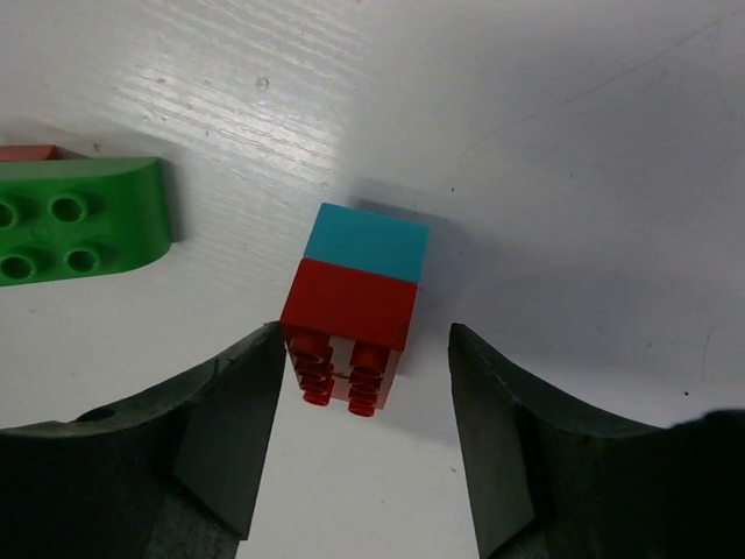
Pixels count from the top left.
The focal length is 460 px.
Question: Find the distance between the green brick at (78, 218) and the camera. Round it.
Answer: I'd say 5 inches.

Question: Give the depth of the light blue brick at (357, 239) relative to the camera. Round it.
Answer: 5 inches, roughly.

